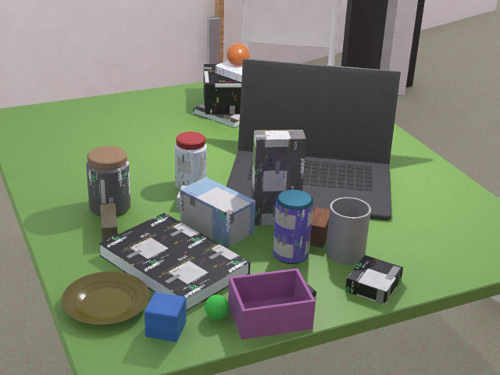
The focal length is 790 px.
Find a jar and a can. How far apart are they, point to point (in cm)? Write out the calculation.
Jar: at (108, 179), depth ≈ 150.3 cm
Can: at (292, 226), depth ≈ 139.0 cm
Gap across the image ≈ 35.3 cm
Depth gap = 150.3 - 139.0 = 11.3 cm
Total distance = sqrt(gap across the image^2 + depth gap^2) = sqrt(35.3^2 + 11.3^2) = 37.1 cm
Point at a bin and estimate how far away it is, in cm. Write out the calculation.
Location: (270, 294)
Edge pixels: (230, 309), (312, 297)
Size in the image = sqrt((312 - 230)^2 + (309 - 297)^2) = 83 px
Physical size ≈ 13.7 cm
Depth = focal length * physical size / size in the image = 790 * 13.7 / 83 = 130.4 cm
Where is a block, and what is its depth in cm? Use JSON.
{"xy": [319, 226], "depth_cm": 146.4}
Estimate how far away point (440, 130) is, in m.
4.12
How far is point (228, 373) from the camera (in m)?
2.49
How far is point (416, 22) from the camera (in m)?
4.43
